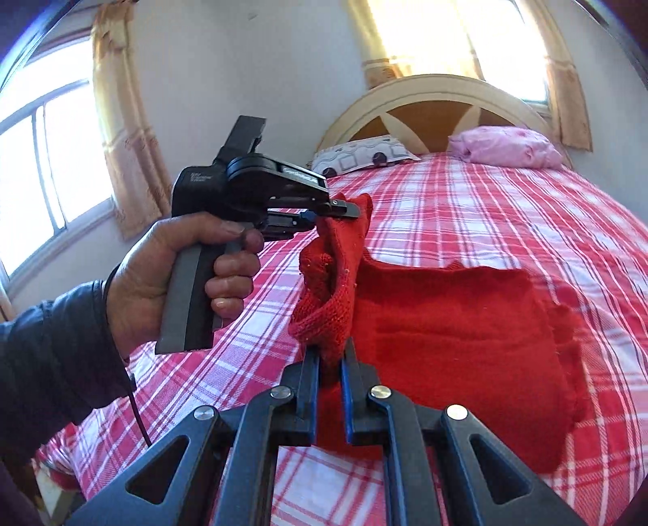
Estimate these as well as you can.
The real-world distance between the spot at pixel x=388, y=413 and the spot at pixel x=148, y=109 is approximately 1.867m.
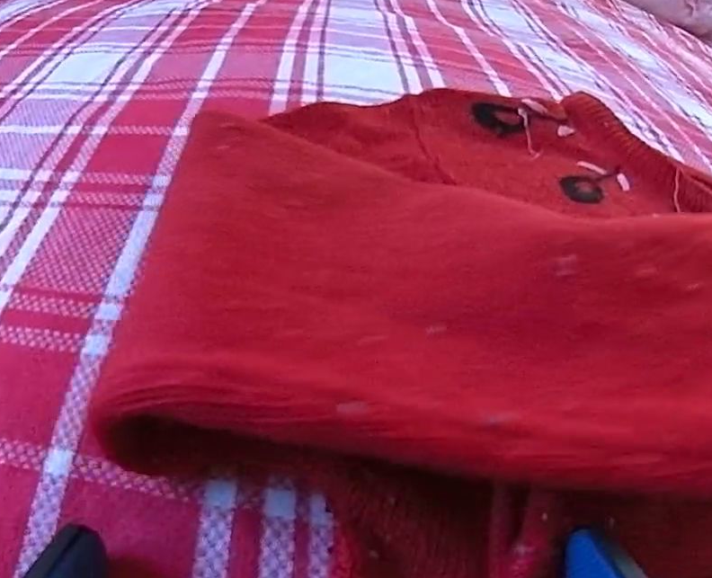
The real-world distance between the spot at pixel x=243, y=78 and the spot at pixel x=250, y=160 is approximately 0.127m.
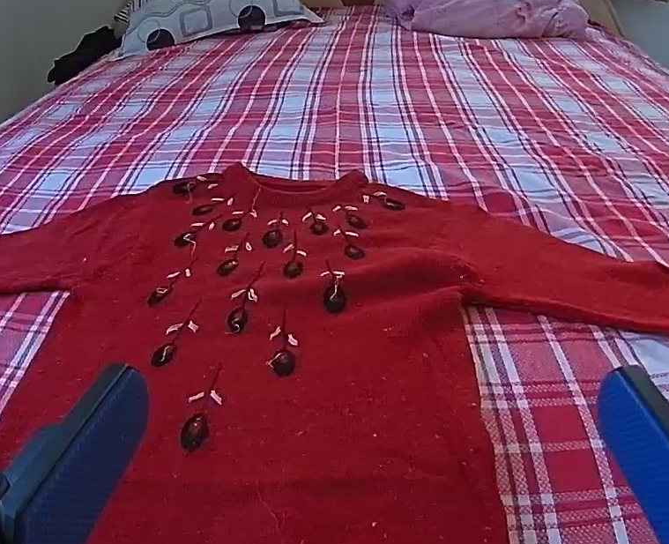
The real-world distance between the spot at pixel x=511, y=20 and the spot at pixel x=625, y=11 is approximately 0.762m.
